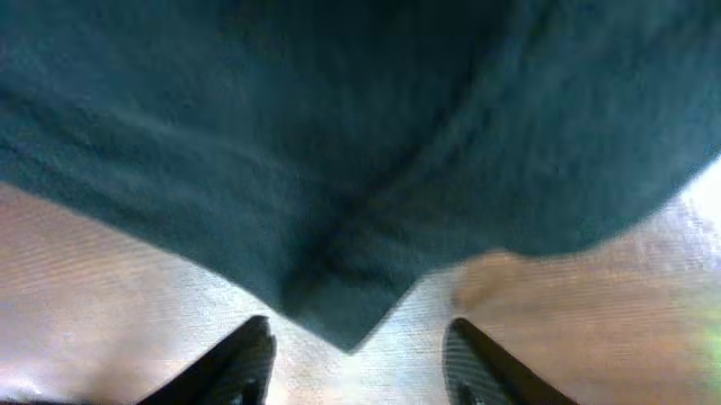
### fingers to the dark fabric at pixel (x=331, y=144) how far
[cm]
The fingertips are 5.2 cm from the dark fabric at pixel (x=331, y=144).

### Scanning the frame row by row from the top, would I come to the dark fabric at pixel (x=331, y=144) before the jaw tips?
Yes.

